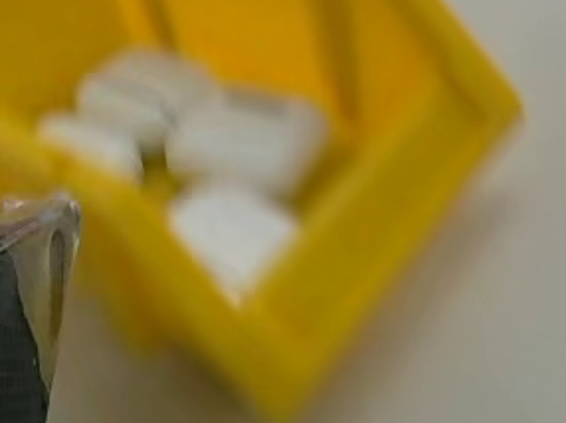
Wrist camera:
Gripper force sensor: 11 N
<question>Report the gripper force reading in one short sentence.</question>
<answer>The gripper force sensor reads 11 N.</answer>
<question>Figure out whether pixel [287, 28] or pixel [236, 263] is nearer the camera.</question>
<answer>Pixel [236, 263]</answer>
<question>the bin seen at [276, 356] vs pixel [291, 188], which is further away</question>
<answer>Pixel [291, 188]</answer>
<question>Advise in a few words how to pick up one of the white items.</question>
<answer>Grip one gently from above, clear of the walls.</answer>
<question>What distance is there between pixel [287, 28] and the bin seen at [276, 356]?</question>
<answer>12.1 centimeters</answer>
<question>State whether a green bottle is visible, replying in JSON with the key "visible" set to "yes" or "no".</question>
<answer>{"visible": "no"}</answer>
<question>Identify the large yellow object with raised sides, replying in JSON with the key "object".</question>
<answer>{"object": "bin"}</answer>
